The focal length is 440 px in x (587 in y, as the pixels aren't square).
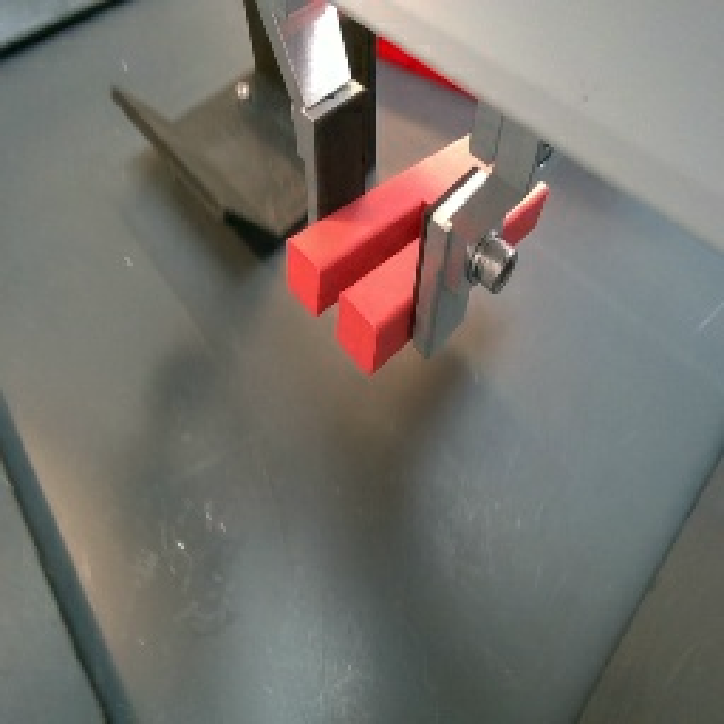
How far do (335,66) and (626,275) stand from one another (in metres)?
0.181

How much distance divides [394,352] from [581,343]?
126 mm

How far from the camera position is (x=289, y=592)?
0.167m

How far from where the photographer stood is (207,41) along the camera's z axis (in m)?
0.355

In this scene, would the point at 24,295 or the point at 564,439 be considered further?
the point at 24,295

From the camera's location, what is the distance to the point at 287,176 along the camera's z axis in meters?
0.264

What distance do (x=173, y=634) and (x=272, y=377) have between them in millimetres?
90

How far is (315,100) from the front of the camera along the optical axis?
12.7 centimetres

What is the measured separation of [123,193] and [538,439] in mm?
262

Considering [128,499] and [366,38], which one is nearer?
[128,499]

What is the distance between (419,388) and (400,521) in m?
0.049

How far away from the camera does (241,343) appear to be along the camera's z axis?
220 millimetres

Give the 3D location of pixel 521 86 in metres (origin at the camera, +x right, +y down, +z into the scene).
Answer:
(0.024, -0.030, 0.063)

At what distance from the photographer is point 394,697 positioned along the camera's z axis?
0.151 m

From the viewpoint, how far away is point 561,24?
5.6 cm

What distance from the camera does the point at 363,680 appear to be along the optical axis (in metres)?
0.153

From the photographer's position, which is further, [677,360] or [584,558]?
[677,360]

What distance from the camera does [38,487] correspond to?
7.48 inches

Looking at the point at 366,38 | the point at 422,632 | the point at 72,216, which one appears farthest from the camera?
the point at 72,216

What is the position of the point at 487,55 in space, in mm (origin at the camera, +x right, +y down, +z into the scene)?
(20, -35, 66)

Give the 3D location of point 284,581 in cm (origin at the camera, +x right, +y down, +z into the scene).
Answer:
(-2.7, 6.2, 16.9)

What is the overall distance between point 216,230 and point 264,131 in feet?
0.215

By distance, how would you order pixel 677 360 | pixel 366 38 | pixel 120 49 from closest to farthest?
pixel 677 360 → pixel 366 38 → pixel 120 49
